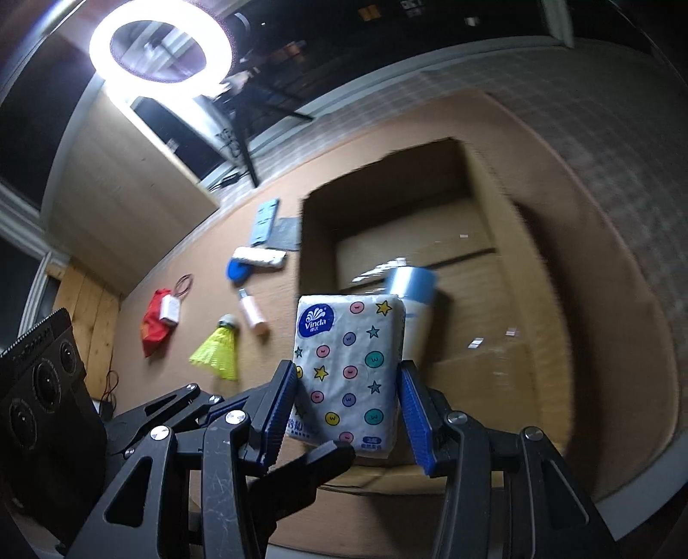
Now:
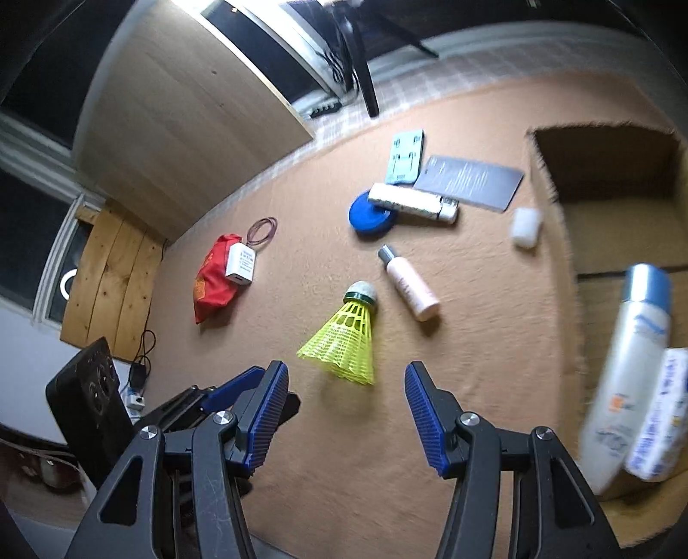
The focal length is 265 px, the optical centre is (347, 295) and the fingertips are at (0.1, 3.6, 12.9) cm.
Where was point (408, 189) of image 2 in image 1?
[258, 247]
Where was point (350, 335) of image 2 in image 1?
[220, 348]
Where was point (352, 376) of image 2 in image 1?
[227, 376]
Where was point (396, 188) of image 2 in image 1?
[250, 248]
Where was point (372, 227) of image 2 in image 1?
[237, 277]
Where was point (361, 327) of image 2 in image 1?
[227, 343]
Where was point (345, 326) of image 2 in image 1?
[217, 343]
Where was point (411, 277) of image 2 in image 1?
[250, 308]
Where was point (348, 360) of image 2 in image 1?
[219, 364]
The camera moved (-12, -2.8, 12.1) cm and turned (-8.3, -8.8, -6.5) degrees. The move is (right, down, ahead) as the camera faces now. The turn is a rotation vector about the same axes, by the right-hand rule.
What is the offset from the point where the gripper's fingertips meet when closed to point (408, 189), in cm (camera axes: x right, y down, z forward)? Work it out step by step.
Match in image 1: (258, 247)
Lens distortion: too large to triangulate
Estimated depth ≈ 23.3 cm
Right of the camera ≈ 5.8 cm
Down from the camera ≈ -10.1 cm
From the fingertips = (right, down, depth) − fingertips = (5.8, -10.1, 23.3) − (0.1, 3.6, 12.9) = (5.7, -13.7, 10.4) cm
Between the fingers? no
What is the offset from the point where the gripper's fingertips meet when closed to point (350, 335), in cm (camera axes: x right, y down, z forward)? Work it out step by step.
Match in image 1: (220, 348)
Lens distortion: too large to triangulate
Estimated depth ≈ 19.9 cm
Right of the camera = (x − centre x) × depth / focal length = (350 − 347) × 19.9 / 265 = 0.2 cm
Down from the camera = (y − centre y) × depth / focal length = (335 − 295) × 19.9 / 265 = 3.0 cm
From the fingertips = (right, down, depth) − fingertips = (0.2, 3.0, 19.9) − (0.1, 3.6, 12.9) = (0.1, -0.6, 7.0) cm
Between the fingers? no
